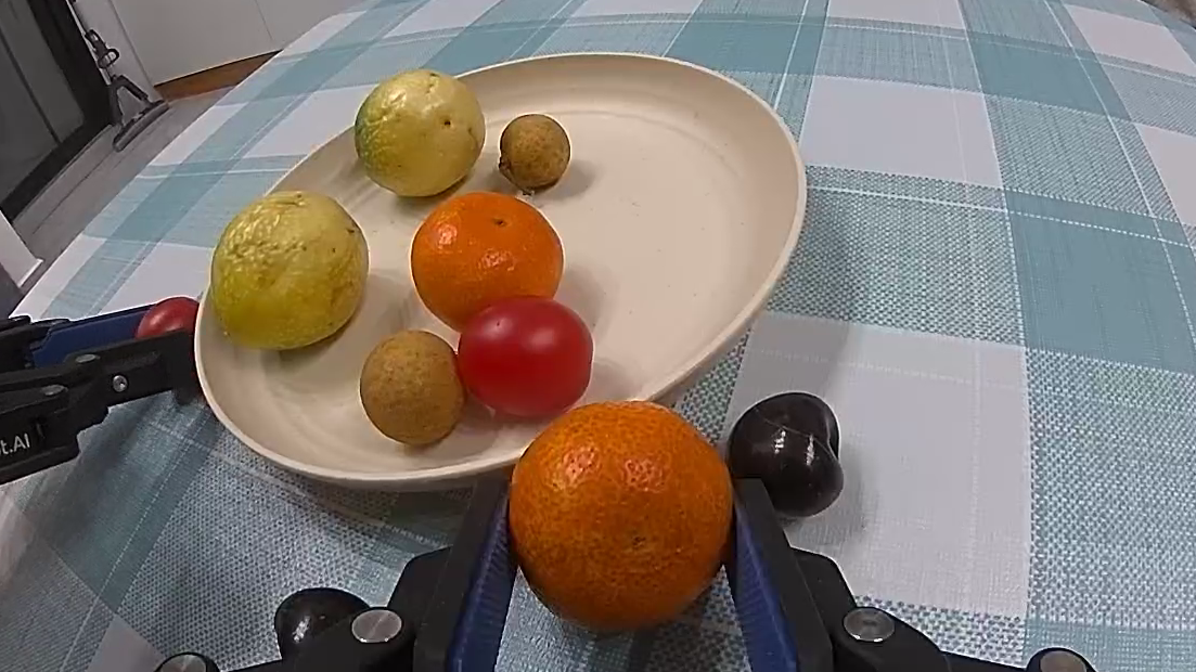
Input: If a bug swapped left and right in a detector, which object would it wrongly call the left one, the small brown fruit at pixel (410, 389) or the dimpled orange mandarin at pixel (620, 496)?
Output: the dimpled orange mandarin
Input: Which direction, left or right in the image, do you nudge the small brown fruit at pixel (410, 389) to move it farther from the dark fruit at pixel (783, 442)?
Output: left
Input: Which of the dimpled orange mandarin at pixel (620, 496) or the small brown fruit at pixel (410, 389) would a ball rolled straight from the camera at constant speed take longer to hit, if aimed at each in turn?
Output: the small brown fruit
